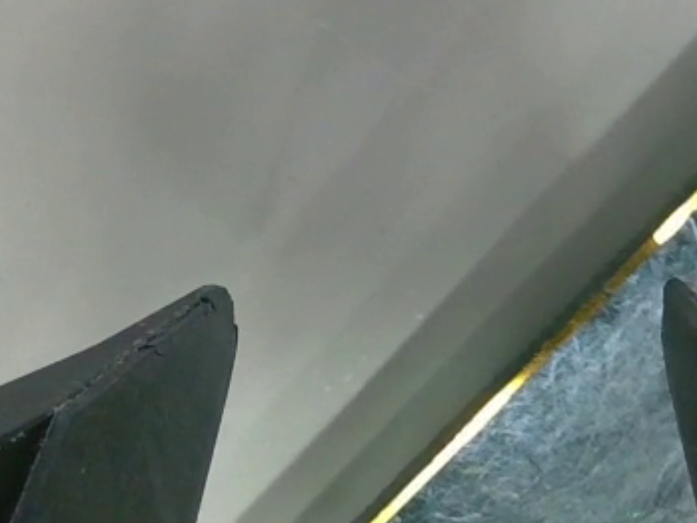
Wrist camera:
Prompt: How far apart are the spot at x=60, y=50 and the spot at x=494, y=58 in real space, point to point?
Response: 0.083 meters.

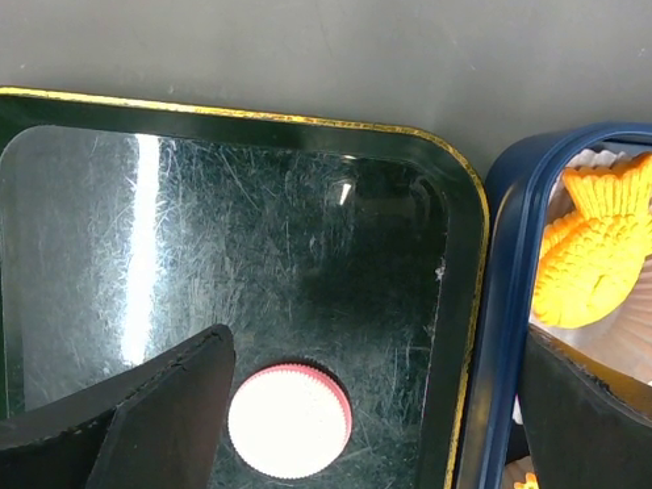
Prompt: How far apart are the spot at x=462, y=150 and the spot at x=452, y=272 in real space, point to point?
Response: 0.043 meters.

